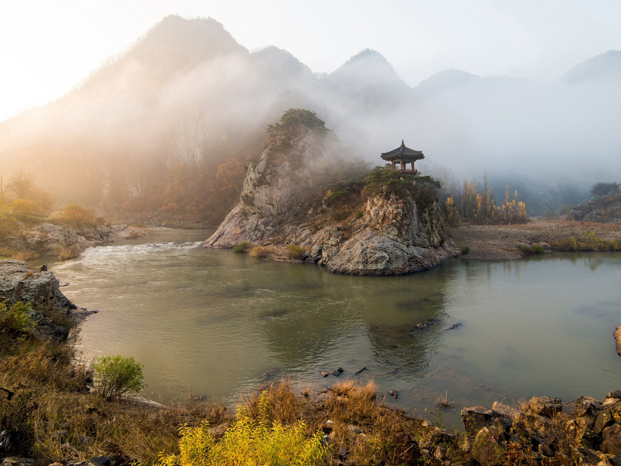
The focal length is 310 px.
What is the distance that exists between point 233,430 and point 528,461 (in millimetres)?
5111

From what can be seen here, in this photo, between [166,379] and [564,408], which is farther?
[166,379]

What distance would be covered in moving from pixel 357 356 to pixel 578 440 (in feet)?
24.5

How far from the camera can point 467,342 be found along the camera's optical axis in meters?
13.5

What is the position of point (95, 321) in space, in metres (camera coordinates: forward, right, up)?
(16.32, -11.06, -4.58)

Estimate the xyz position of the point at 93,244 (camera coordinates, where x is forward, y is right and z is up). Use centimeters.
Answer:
(4415, -3018, -166)

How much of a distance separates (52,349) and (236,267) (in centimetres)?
1993

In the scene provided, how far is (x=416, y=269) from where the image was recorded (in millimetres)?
28217

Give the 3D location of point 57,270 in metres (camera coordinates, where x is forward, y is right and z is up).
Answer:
(27.98, -22.24, -3.28)

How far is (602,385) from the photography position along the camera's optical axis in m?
10.1

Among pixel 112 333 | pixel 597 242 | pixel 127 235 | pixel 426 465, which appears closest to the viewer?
pixel 426 465

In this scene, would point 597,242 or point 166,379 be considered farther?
point 597,242

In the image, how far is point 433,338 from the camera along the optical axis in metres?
13.9

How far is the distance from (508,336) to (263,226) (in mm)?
33426

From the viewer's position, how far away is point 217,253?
39.0 metres

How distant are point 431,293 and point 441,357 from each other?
9.80 meters

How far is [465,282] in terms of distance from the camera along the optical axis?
79.2ft

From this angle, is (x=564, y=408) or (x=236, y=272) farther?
(x=236, y=272)

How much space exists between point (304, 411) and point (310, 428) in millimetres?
1642

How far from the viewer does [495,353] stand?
12401mm

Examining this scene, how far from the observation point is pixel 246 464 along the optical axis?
3751 mm

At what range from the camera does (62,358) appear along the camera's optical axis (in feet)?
34.4

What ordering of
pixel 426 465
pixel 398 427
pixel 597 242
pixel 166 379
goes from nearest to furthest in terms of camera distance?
pixel 426 465, pixel 398 427, pixel 166 379, pixel 597 242
